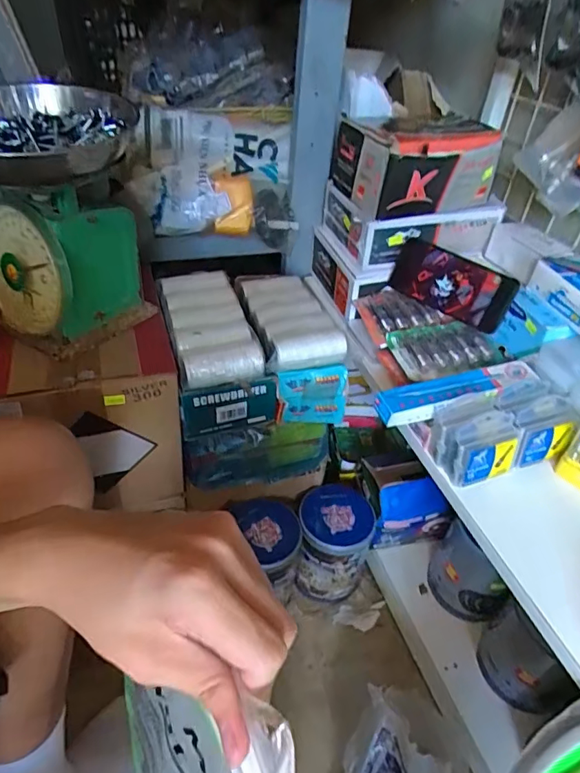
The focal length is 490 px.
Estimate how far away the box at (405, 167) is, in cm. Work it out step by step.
Edges: (330, 168), (497, 165)
True span ~ 23.0 cm
Span in the image = sqrt((497 - 330)**2 + (168 - 165)**2) = 167 px
Distance from the camera = focal length * true span / span in the image = 490 * 23.0 / 167 = 67.5 cm
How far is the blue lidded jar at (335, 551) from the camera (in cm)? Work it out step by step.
Edges: (338, 484), (333, 602)
True span ~ 18.6 cm
Span in the image = sqrt((338 - 333)**2 + (602 - 484)**2) = 118 px
Distance from the camera = focal length * true span / span in the image = 490 * 18.6 / 118 = 77.2 cm
